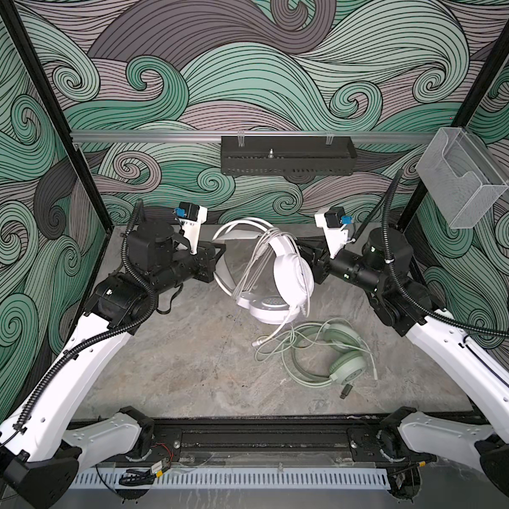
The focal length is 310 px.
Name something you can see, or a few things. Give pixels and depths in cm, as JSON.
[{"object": "black perforated metal tray", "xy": [292, 158], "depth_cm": 97.7}]
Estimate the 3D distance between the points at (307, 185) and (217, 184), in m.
0.338
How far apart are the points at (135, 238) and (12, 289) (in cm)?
52.3
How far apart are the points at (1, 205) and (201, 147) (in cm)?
58.4
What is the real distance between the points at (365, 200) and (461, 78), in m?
0.467
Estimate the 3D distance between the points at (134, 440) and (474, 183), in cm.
97.0
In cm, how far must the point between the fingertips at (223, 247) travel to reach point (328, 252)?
21.8
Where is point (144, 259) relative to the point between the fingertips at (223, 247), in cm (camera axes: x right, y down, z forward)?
-10.8, 2.1, -20.2
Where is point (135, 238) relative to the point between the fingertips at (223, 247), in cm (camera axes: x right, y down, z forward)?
-11.9, -1.0, -20.5
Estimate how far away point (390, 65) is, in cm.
84.8
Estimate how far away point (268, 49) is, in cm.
81.0
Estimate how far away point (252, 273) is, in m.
0.586
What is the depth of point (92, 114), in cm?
94.2
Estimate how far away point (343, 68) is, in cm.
84.8
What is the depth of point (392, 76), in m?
0.869
